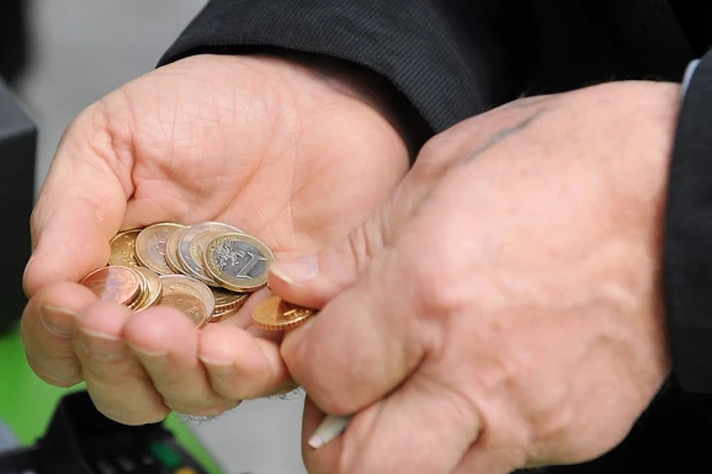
Query: Planning a pinch grasp on the coin near (238, 261): how wide is it?
Result: 2.3 cm
Query: Measure the copper colored coin near (280, 314) to the coin near (238, 261), straight line.
Result: 5.6 cm
Query: The copper colored coin near (280, 314) — how long is it?
Result: 1.9 cm
